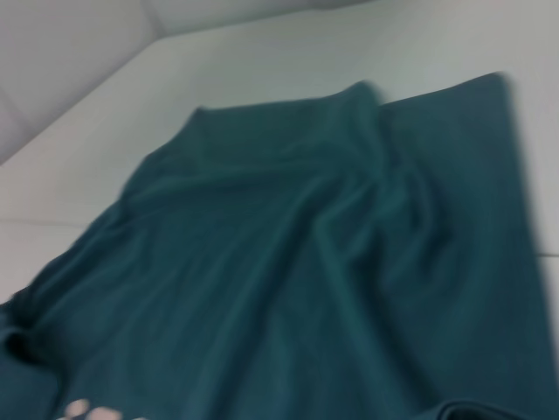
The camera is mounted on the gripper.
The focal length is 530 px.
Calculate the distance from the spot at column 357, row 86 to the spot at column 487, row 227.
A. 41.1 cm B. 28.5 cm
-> B.
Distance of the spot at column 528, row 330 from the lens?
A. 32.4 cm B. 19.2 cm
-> A.
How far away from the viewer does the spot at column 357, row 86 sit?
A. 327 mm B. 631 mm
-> B.
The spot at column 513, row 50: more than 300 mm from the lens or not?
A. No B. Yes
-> B.
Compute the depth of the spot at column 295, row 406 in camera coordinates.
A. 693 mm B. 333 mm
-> B.
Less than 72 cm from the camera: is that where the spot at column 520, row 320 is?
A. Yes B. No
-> A.
